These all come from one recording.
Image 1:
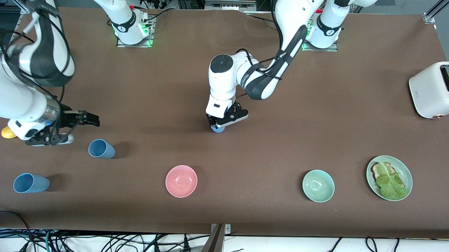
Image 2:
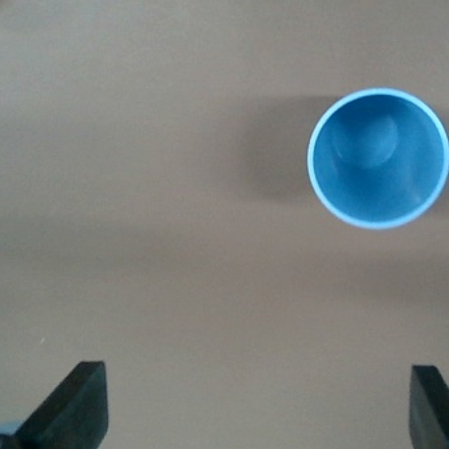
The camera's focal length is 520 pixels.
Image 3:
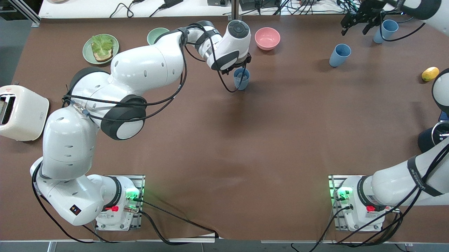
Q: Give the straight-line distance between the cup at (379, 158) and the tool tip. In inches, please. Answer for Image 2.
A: 10.0 inches
